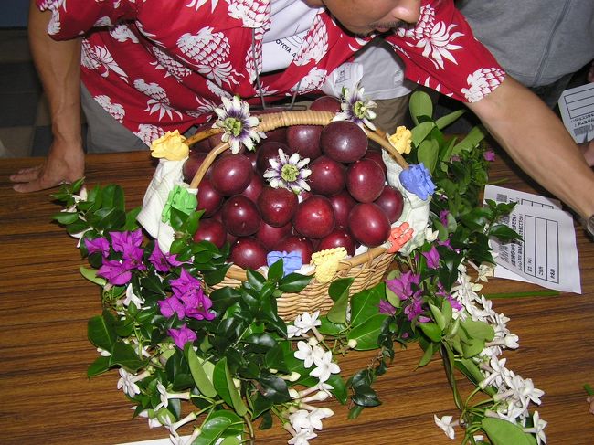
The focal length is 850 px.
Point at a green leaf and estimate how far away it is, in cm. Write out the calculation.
Position in the image: (228, 387)
Edges: (217, 363), (241, 415)
Size in pixels = √((241 - 217)² + (415 - 363)²) = 57 px
Actual size ≈ 6.7 cm
Distance from the camera = focal length · actual size / size in pixels = 850 · 6.7 / 57 = 99.9 cm
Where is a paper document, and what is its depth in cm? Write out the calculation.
Position in the image: (538, 241)
Edges: (503, 187), (568, 291)
Size in pixels = √((568 - 503)² + (291 - 187)²) = 123 px
Actual size ≈ 18.7 cm
Distance from the camera = focal length · actual size / size in pixels = 850 · 18.7 / 123 = 129.2 cm
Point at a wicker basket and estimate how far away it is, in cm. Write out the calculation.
Position in the image: (347, 268)
Edges: (259, 116), (333, 302)
Size in pixels = √((333 - 259)² + (302 - 116)²) = 200 px
Actual size ≈ 25.5 cm
Distance from the camera = focal length · actual size / size in pixels = 850 · 25.5 / 200 = 108.4 cm
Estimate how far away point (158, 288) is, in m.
1.056
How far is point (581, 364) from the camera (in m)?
1.143
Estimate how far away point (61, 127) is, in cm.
128.7
